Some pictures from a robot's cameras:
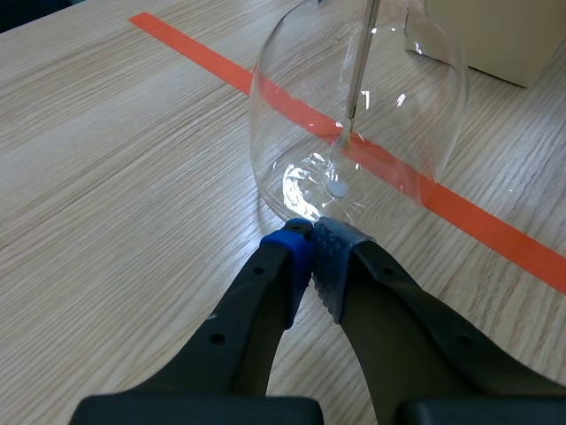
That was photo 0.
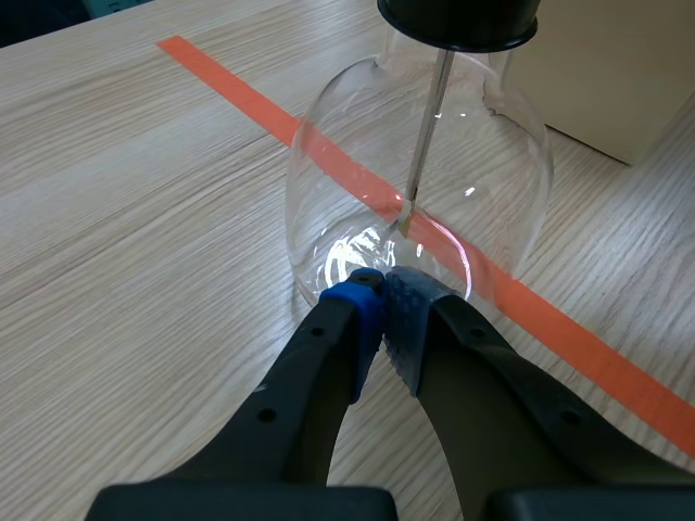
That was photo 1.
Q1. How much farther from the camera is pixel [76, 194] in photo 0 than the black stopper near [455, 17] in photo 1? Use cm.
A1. 10.5

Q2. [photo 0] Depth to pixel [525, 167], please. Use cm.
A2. 20.3

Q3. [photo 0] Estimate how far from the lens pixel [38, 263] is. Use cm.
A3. 17.3

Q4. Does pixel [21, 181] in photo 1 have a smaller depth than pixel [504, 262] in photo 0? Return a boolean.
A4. False

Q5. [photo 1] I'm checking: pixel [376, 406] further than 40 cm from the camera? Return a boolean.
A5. False

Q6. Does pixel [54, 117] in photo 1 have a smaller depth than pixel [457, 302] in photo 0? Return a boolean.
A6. False

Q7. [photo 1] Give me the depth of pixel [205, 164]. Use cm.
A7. 23.4

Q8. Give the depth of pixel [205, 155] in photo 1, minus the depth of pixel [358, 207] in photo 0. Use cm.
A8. 5.2

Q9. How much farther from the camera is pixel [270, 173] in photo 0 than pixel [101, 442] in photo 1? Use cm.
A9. 4.8

